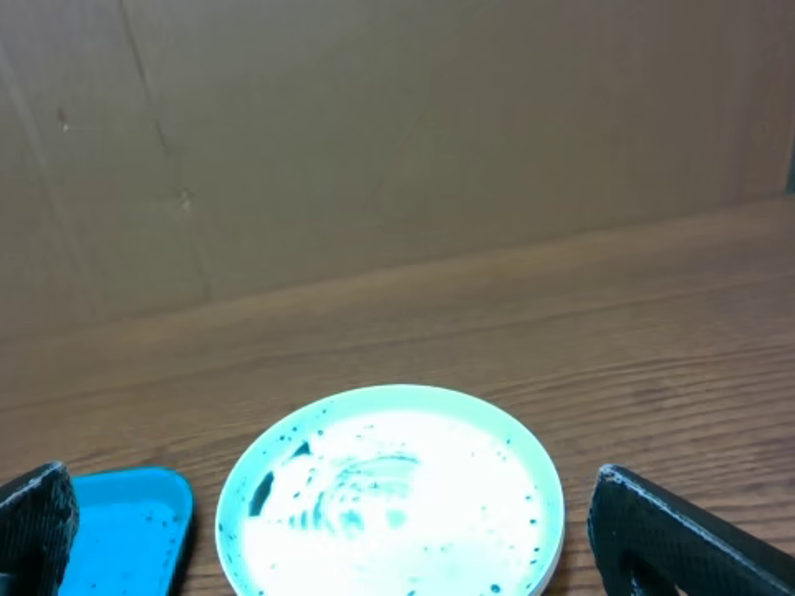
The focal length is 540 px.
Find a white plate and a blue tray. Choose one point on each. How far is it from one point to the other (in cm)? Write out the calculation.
White plate: at (391, 495), depth ≈ 31.3 cm
Blue tray: at (138, 502), depth ≈ 36.2 cm
Offset across the image ≈ 16.7 cm
Depth offset = 36.2 − 31.3 = 4.9 cm
Total distance = √(offset across the image² + depth offset²) = √(16.7² + 4.9²) = 17.4 cm
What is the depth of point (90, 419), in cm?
47.4
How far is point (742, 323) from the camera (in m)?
0.402
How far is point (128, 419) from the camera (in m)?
0.461
